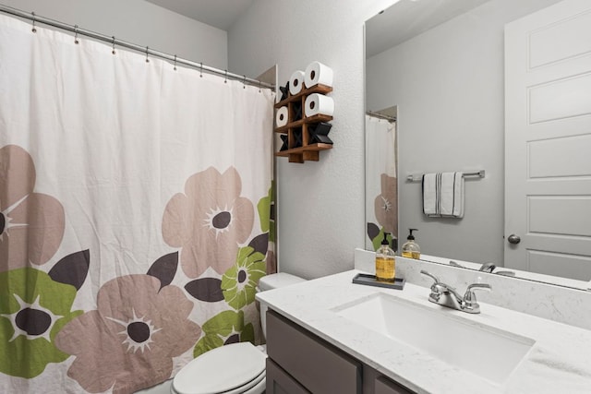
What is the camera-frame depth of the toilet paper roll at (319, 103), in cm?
140.2
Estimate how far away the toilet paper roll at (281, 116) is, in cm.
163.0
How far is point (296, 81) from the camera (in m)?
1.51
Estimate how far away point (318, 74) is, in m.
1.42
